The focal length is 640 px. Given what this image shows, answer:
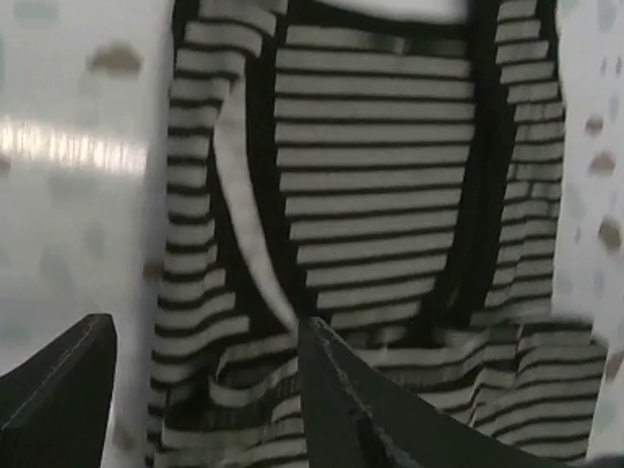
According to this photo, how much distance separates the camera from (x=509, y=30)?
28.3cm

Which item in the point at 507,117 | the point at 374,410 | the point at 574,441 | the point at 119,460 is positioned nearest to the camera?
the point at 374,410

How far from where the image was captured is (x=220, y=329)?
22.5 centimetres

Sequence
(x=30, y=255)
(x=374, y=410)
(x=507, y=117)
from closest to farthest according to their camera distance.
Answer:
(x=374, y=410) → (x=30, y=255) → (x=507, y=117)

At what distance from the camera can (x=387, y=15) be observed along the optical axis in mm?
263

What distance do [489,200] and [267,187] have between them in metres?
0.113

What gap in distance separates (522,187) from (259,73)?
0.141 m

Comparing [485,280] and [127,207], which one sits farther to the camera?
[485,280]

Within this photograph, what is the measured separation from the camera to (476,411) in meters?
0.284

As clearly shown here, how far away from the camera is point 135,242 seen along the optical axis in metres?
0.215

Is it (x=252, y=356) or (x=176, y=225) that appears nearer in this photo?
(x=176, y=225)

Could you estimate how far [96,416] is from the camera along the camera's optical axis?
125mm

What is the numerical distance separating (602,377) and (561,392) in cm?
5.4

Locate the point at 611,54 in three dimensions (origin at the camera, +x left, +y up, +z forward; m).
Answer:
(-0.152, 0.092, 0.338)

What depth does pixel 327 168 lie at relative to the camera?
252 millimetres

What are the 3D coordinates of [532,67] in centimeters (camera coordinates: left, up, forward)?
(-9.7, 7.4, 29.3)

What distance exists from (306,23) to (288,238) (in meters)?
0.082

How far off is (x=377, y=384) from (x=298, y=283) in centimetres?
14.6

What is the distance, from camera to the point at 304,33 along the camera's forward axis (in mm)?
241

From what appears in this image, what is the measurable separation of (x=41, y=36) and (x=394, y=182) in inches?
5.85

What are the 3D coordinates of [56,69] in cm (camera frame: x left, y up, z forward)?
(8.3, 5.4, 19.7)

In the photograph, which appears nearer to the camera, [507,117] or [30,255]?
[30,255]

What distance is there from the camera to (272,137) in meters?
0.235
